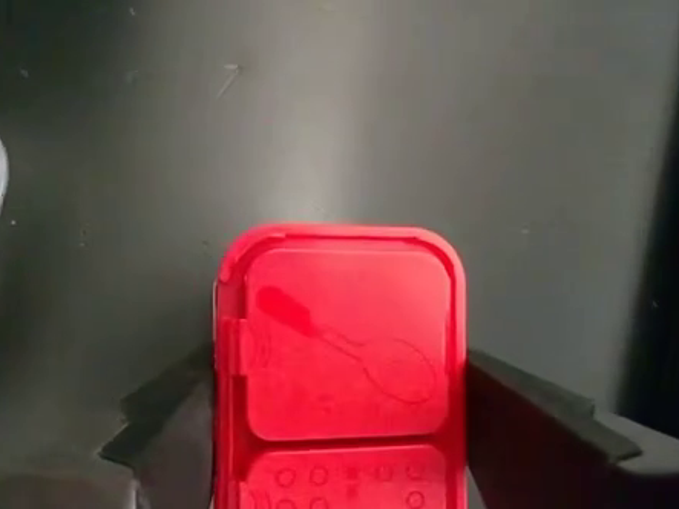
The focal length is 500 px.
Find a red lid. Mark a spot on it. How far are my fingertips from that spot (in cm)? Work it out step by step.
Where the fingertips would meet: at (340, 363), depth ≈ 10.9 cm
Red lid: at (341, 313), depth ≈ 9.1 cm
Forward = object depth - fingertip depth = 9.1 - 10.9 = -1.8 cm
Right of the fingertips ≈ -0.2 cm
Down from the fingertips ≈ -1.2 cm
Straight-line distance = sqrt(forward^2 + right^2 + down^2) = sqrt((-1.8)^2 + (-0.2)^2 + (-1.2)^2) = 2.2 cm
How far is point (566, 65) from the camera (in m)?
0.18
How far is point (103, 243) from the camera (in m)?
0.15
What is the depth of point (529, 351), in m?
0.17
